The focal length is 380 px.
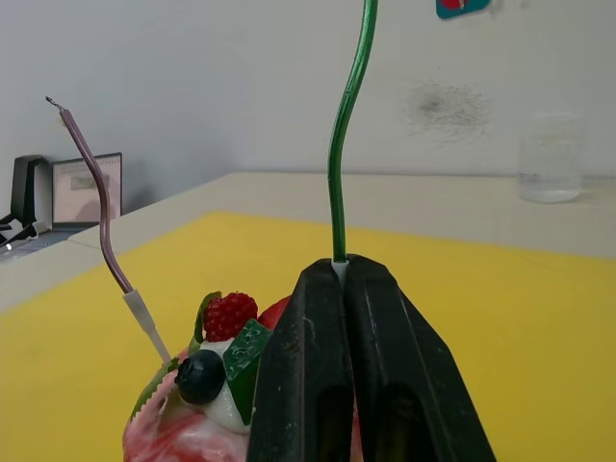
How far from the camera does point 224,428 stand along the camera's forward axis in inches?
3.99

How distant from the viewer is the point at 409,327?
67mm

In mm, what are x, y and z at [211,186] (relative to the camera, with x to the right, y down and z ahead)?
(-196, -90, 777)

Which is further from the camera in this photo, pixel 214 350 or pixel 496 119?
pixel 496 119

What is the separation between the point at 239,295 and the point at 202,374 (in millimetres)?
30

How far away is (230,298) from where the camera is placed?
0.129 metres

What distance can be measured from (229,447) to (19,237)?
4.491 feet

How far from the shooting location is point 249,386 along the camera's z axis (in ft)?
0.335

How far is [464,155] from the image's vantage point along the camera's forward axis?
562 millimetres

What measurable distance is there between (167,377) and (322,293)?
6.8cm

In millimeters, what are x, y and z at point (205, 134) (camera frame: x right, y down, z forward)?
(-240, -227, 895)

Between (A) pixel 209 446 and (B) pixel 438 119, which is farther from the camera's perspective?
(B) pixel 438 119

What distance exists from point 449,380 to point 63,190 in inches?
51.93

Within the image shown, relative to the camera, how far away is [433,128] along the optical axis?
579 millimetres

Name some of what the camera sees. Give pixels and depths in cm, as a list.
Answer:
- green candle (338, 136): 9.1 cm

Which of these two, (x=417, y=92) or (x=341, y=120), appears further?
(x=417, y=92)

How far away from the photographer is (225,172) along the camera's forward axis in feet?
2.954

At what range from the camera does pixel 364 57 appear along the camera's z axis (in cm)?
8.6
